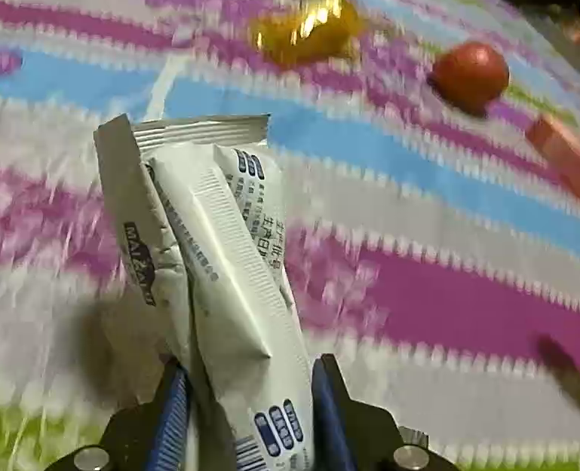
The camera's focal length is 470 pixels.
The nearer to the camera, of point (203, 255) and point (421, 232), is point (203, 255).
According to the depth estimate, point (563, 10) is 54 inches from the camera.
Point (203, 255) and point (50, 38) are 11 inches apart.
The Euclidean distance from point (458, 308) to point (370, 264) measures 2 inches.
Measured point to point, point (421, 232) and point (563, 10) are 67 inches apart.
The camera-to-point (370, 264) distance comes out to 9 inches.
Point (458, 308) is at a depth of 9 inches.
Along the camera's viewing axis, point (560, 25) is 54 inches out.
